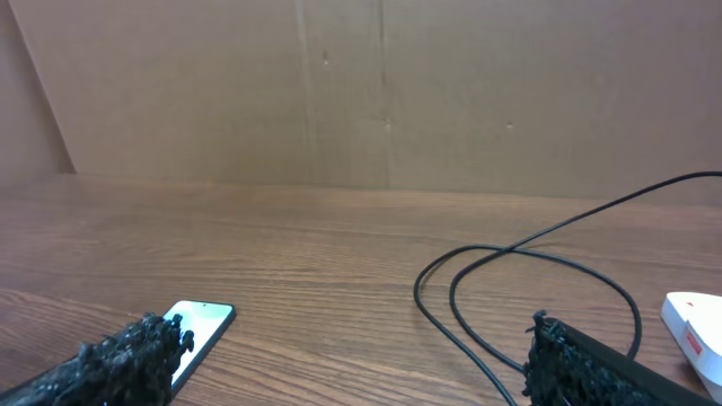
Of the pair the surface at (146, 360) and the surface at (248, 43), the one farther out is the surface at (248, 43).
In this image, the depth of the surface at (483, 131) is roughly 22.5in.
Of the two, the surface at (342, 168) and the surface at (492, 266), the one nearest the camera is the surface at (492, 266).
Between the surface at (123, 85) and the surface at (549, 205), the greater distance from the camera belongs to the surface at (123, 85).
